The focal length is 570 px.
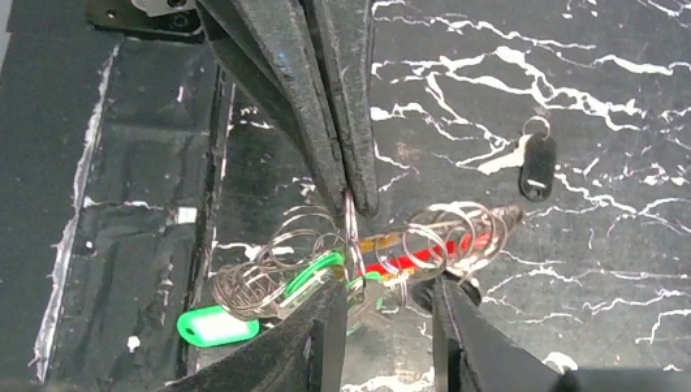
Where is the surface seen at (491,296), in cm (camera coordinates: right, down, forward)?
(8.8, 6.0, 32.8)

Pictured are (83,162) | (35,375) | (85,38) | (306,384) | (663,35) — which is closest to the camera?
(306,384)

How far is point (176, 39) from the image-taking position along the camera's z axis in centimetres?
37.5

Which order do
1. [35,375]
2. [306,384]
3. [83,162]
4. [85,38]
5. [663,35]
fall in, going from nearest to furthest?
[306,384] → [35,375] → [83,162] → [85,38] → [663,35]

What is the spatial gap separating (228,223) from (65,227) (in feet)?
0.277

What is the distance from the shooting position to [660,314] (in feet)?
1.088

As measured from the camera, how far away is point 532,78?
38.9 centimetres

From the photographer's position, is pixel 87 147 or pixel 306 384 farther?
pixel 87 147

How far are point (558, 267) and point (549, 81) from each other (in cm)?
13.7

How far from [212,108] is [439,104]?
0.471 ft

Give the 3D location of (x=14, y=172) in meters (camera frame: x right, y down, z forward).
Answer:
(-0.179, -0.012, 0.333)

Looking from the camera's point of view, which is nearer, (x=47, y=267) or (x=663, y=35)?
(x=47, y=267)

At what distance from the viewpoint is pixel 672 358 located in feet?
1.054

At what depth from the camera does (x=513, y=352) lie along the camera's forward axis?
9.1 cm

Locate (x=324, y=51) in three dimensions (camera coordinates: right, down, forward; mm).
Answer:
(-5, -36, 145)

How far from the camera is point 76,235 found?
1.064ft

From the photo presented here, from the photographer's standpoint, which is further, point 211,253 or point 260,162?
point 260,162

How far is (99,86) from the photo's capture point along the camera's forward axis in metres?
0.358

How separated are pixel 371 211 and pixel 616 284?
0.804ft

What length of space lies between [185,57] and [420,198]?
0.172 m

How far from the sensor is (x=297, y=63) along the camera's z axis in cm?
14.4

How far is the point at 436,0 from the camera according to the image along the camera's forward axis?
0.407 m

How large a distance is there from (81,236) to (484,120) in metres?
0.251
